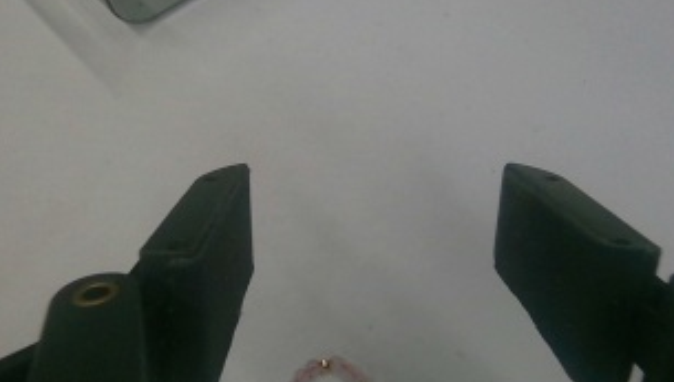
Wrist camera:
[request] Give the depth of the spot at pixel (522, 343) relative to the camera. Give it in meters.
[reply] ~0.161m
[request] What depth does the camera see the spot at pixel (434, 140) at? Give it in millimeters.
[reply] ~193mm
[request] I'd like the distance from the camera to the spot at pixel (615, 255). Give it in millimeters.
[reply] ~71mm
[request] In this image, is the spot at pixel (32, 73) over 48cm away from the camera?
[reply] no
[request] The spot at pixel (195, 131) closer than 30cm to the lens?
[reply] yes
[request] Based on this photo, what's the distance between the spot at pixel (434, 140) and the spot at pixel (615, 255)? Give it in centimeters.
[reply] ~12.5cm
